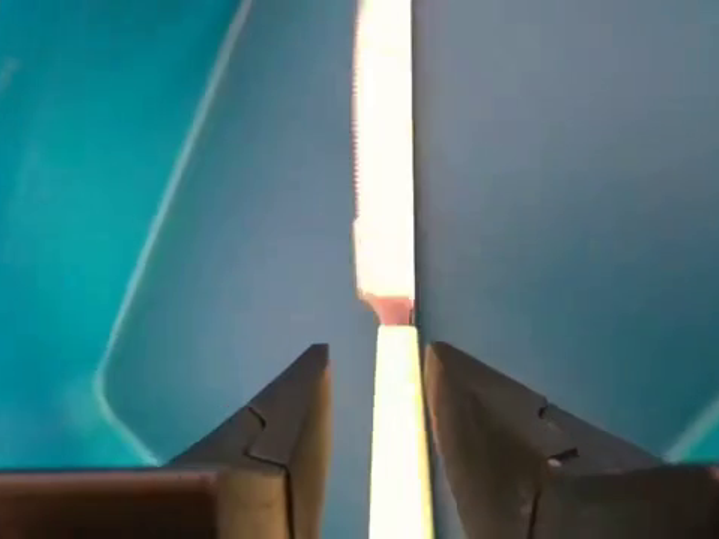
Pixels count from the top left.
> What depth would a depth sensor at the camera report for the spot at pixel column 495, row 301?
12.8 centimeters
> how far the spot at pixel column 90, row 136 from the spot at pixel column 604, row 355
15.2 centimeters
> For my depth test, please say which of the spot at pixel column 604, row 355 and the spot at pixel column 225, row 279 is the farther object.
the spot at pixel column 225, row 279
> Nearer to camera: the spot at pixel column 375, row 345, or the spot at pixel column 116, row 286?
the spot at pixel column 375, row 345
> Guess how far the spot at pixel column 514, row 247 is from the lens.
12.5 centimeters
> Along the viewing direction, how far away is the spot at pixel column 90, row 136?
13.8 centimeters
